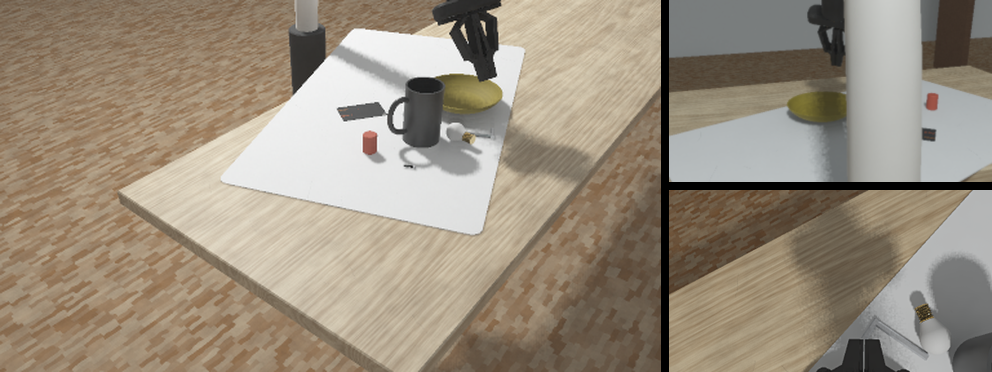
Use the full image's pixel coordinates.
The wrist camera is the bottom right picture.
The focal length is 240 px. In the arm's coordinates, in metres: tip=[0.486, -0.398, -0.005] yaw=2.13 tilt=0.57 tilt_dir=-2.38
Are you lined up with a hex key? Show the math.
Hex key: pixel (895, 336)
Spot straight below the gripper: (874, 355)
Gap right in the image ≈ 0.023 m
Gap up in the image ≈ 0.020 m
Image right, in the arm's axes = (cos(yaw), sin(yaw)) = (cos(2.13), sin(2.13)) = (-0.531, 0.848)
Image up, in the arm's axes = (-sin(yaw), cos(yaw)) = (-0.848, -0.531)
Move = gap right × image right + gap up × image up = 0.023 × (-0.531, 0.848) + 0.020 × (-0.848, -0.531) = (-0.029, 0.009) m
Goal = tip + move = (0.486, -0.398) + (-0.029, 0.009) = (0.457, -0.389) m
Distance to move = √((-0.029)² + 0.009²) = 0.030 m
Lined up (within 0.02 m)? 0.030 ≥ 0.02, so no
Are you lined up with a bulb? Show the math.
Bulb: pixel (932, 331)
Spot straight below the gripper: (874, 355)
Gap right in the image ≈ 0.061 m
Gap up in the image ≈ 0.023 m
Image right, in the arm's axes = (cos(yaw), sin(yaw)) = (cos(2.13), sin(2.13)) = (-0.531, 0.848)
Image up, in the arm's axes = (-sin(yaw), cos(yaw)) = (-0.848, -0.531)
Move = gap right × image right + gap up × image up = 0.061 × (-0.531, 0.848) + 0.023 × (-0.848, -0.531) = (-0.052, 0.040) m
Goal = tip + move = (0.486, -0.398) + (-0.052, 0.040) = (0.434, -0.358) m
Distance to move = √((-0.052)² + 0.040²) = 0.066 m
Lined up (within 0.02 m)? 0.066 ≥ 0.02, so no
